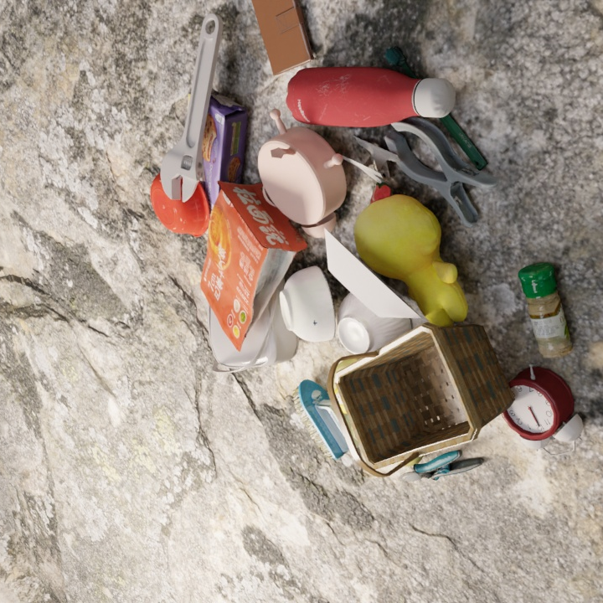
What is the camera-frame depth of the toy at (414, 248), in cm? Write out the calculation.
Edges: (358, 214), (468, 312)
Real size across the line of sight ≈ 19.0 cm
Apparent size = √((468 - 358)² + (312 - 214)²) = 147 px
Focal length ≈ 770 px
Distance from the camera = focal length × real size / apparent size = 770 × 19.0 / 147 = 99.5 cm
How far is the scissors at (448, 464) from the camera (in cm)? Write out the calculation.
Edges: (402, 479), (484, 457)
Real size across the line of sight ≈ 12.4 cm
Apparent size = √((484 - 402)² + (479 - 457)²) = 85 px
Distance from the camera = focal length × real size / apparent size = 770 × 12.4 / 85 = 112.3 cm
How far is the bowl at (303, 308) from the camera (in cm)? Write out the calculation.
Edges: (309, 266), (309, 342)
Real size across the line of sight ≈ 11.2 cm
Apparent size = 342 - 266 = 76 px
Distance from the camera = focal length × real size / apparent size = 770 × 11.2 / 76 = 113.5 cm
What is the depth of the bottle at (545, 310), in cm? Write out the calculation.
Edges: (534, 263), (558, 357)
Real size across the line of sight ≈ 11.5 cm
Apparent size = √((558 - 534)² + (357 - 263)²) = 97 px
Distance from the camera = focal length × real size / apparent size = 770 × 11.5 / 97 = 91.3 cm
